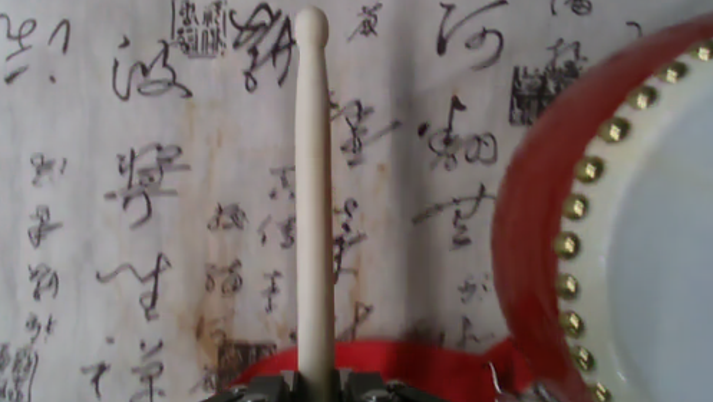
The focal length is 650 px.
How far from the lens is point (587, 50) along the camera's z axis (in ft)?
1.030

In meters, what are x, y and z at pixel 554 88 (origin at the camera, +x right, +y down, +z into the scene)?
(0.095, -0.054, 0.318)

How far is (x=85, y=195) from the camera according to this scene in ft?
1.061

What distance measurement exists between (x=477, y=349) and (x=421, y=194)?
0.270ft

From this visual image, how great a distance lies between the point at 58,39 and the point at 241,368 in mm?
188

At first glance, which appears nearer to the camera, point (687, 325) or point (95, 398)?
point (687, 325)

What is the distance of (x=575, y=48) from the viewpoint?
31.4cm

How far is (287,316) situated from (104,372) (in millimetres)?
99

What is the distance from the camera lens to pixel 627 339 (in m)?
0.210

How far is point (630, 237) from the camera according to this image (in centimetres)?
20.8

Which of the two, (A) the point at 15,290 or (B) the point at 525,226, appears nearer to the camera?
(B) the point at 525,226

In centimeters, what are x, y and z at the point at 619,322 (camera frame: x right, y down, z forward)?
(8.3, 3.8, 21.0)

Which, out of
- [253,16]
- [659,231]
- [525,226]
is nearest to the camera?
[659,231]

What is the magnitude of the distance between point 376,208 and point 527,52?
0.341 feet

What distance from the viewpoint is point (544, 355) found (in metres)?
0.245

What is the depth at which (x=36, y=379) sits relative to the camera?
0.327 m

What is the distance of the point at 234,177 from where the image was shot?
32.1cm

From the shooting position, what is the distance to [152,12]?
31.6 centimetres

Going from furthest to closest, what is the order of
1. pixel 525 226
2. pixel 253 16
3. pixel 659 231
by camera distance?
pixel 253 16, pixel 525 226, pixel 659 231

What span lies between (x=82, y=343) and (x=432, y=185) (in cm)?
19.5

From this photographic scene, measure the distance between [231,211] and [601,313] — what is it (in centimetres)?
18.2

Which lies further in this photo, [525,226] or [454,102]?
[454,102]

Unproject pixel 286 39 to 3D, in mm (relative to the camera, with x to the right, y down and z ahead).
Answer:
(-34, -79, 317)
